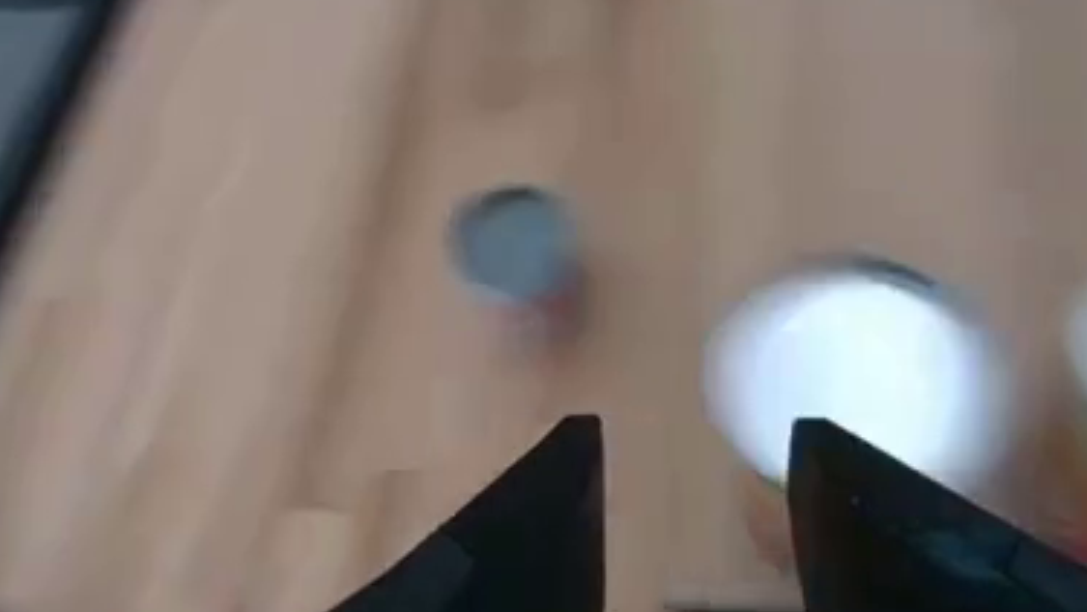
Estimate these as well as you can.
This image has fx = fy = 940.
**Give the true size of the small silver-topped can located at x=511, y=224 along its longest axis.**
Approx. 8.8 cm

**Is the small silver-topped can located at x=511, y=224 more than 3 cm in width? True or false?**
True

